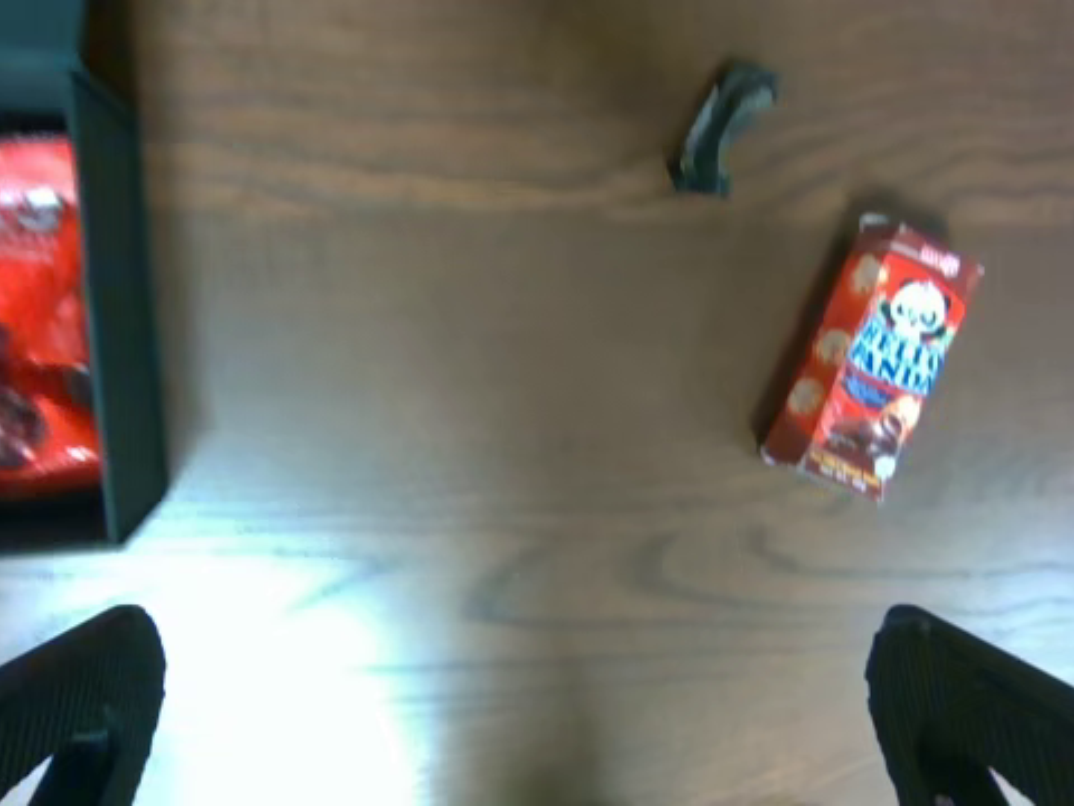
### The Hello Panda box at pixel (x=893, y=314) is how far from the camera? (in meters) Digits only.
0.390

### How wide should I open the fingers to get around the Hello Panda box at pixel (x=893, y=314)? (in meters) Digits only.
0.068

### Need the Hello Panda box at pixel (x=893, y=314)'s length. (in meters) Digits only.
0.139

